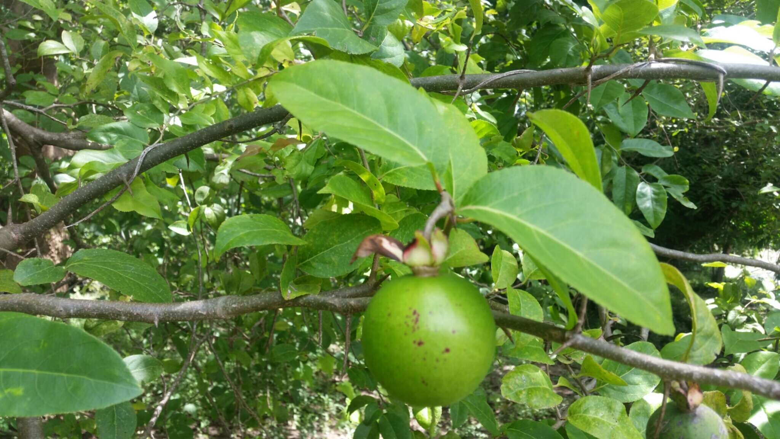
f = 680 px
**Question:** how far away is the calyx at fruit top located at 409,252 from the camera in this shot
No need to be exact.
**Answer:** I'd say 0.23m.

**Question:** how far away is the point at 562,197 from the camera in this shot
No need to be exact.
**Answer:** I'd say 0.21m.

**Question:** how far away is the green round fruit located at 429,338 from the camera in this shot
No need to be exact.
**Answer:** I'd say 0.22m.

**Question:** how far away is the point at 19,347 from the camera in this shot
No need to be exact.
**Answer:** I'd say 0.25m.

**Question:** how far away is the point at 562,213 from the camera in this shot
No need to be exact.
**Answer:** I'd say 0.21m.

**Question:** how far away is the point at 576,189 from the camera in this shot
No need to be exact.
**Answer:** I'd say 0.21m.

